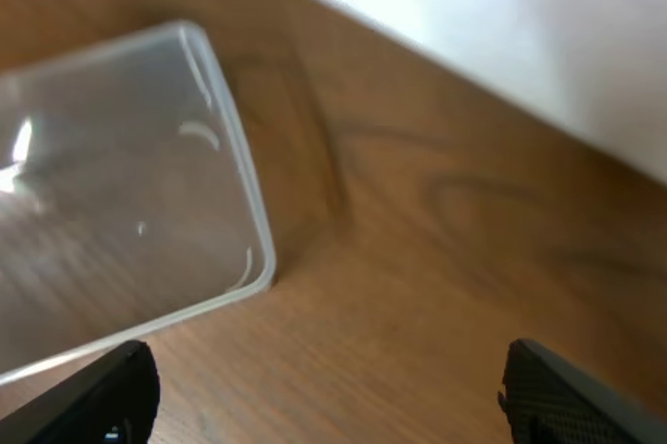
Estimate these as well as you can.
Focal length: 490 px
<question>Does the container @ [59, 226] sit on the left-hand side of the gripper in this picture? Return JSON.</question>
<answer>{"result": true}</answer>
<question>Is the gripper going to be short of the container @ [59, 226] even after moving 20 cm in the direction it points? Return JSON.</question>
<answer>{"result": true}</answer>
